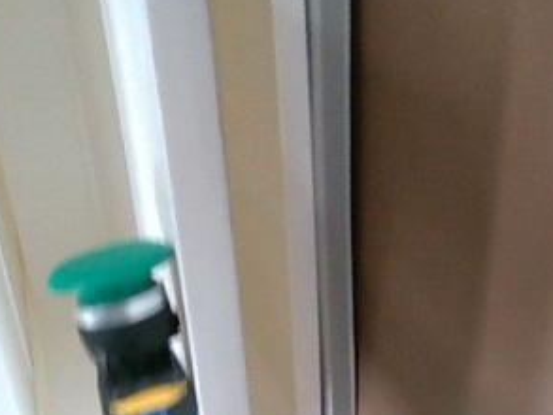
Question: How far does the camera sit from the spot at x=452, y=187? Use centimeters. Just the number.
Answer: 23

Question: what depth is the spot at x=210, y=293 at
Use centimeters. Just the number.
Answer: 17

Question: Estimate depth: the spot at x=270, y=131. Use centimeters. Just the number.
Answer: 29

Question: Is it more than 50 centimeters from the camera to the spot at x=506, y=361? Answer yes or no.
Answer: no

